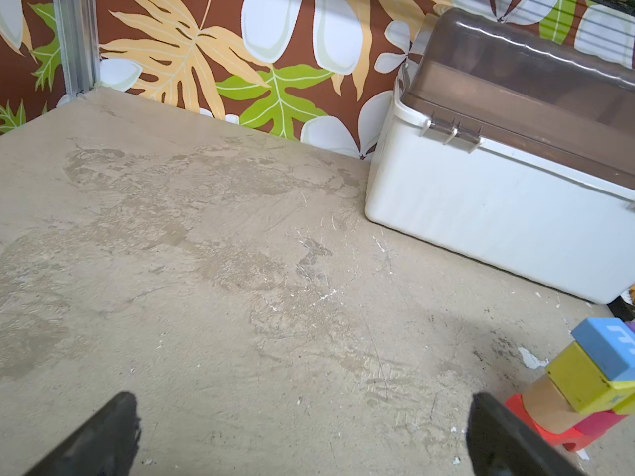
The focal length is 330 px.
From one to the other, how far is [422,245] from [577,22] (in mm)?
386

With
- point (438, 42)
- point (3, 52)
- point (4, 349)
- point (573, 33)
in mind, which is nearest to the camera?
point (4, 349)

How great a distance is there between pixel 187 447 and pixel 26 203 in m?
0.249

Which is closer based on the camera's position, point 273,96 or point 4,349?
point 4,349

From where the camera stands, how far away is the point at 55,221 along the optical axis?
0.917 ft

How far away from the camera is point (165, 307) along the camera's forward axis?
0.826ft

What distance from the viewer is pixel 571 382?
216 mm

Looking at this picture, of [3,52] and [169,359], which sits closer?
[169,359]

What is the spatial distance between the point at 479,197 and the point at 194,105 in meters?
0.460

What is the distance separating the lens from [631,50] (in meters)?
0.501

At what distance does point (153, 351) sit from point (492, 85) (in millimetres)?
353

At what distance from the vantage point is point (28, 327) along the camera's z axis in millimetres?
211

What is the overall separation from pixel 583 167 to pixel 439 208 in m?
0.133

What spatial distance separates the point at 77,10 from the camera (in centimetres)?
45.1

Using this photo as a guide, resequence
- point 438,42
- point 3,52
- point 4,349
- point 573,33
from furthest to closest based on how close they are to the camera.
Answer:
point 573,33 > point 3,52 > point 438,42 > point 4,349

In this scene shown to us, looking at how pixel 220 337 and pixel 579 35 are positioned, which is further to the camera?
pixel 579 35

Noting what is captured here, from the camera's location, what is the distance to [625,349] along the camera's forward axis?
0.197m

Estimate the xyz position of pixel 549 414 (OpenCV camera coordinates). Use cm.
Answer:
(15.0, 10.7, 22.9)

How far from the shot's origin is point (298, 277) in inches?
12.42

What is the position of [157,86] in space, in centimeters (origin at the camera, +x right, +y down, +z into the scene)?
(-26.8, -23.7, 53.8)

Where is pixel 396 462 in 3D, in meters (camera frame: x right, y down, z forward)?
(0.050, 0.133, 0.221)

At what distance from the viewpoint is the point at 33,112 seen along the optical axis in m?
0.448

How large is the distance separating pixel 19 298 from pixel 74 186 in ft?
0.438
